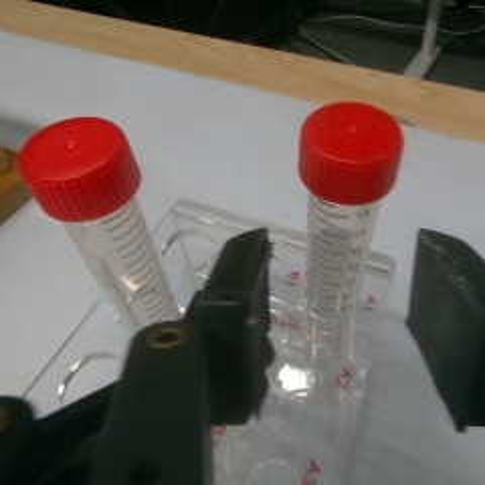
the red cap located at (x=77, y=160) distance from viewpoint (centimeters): 8.3
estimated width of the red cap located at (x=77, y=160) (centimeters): 2.0
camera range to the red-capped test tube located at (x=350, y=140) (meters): 0.084
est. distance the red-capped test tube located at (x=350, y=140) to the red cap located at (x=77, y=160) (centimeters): 5.2
